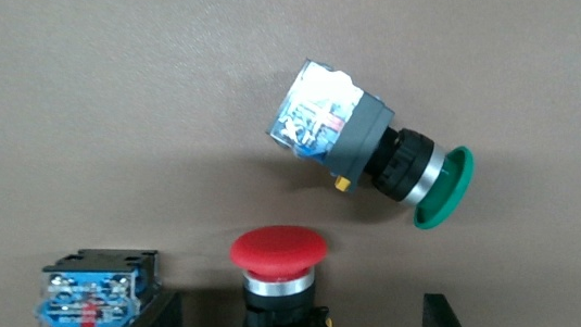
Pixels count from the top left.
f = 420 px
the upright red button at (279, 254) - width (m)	0.039
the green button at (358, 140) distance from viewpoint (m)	0.165
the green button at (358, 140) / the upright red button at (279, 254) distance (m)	0.055
